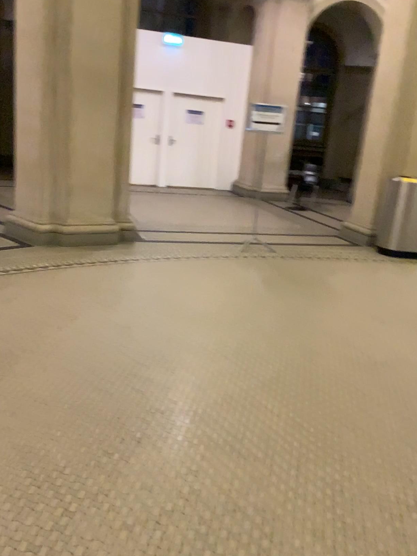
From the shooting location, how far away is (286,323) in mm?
4355

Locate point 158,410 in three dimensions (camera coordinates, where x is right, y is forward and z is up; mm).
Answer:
(-263, 2863, -697)

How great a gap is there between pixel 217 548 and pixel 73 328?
7.04 feet

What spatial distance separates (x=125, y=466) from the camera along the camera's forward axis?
2.38 meters

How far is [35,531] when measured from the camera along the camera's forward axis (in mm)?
1982

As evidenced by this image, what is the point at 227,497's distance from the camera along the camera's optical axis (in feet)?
7.41

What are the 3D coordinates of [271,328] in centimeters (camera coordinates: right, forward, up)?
(49, 421, -39)

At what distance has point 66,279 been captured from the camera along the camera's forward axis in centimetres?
474

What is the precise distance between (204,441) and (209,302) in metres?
2.07

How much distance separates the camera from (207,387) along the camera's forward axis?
3.16m

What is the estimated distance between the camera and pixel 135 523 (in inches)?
81.4

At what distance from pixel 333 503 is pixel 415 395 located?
4.34 feet

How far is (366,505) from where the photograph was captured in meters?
2.30

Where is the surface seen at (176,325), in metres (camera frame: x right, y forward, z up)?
(-0.24, 4.03, -0.36)

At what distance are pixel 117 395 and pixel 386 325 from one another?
8.37 ft

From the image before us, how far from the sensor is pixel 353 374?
3.53m
